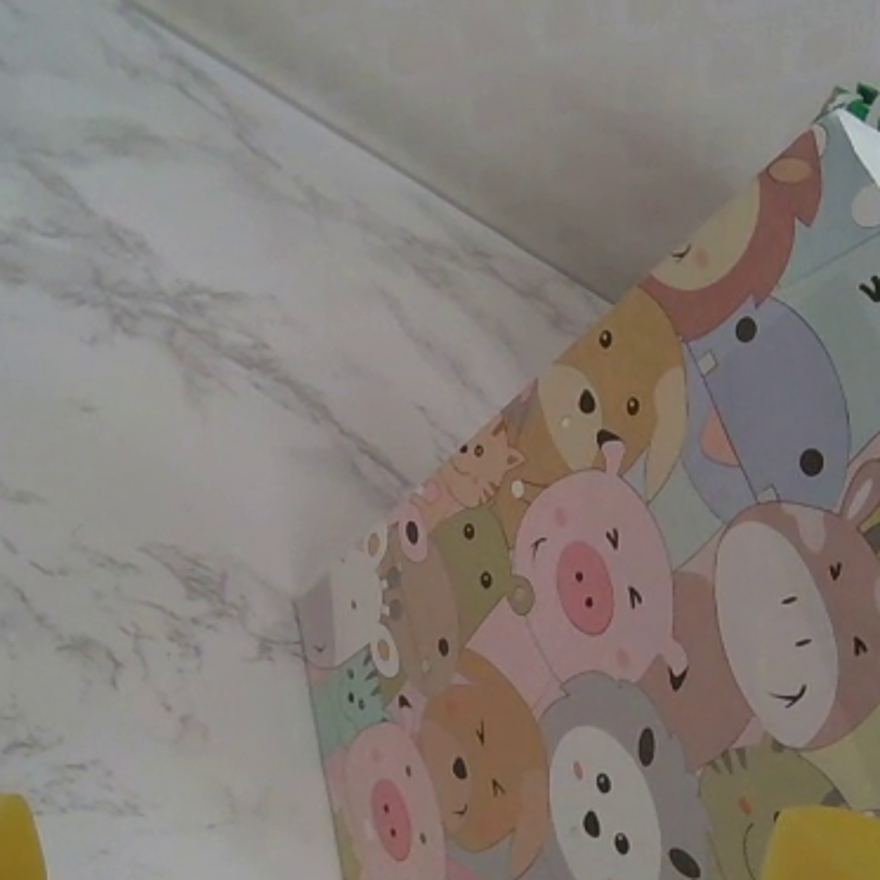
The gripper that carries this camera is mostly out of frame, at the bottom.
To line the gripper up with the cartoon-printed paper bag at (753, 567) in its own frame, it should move 8.0 cm right and 3.2 cm down.
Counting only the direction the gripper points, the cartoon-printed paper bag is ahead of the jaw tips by 11.9 cm.
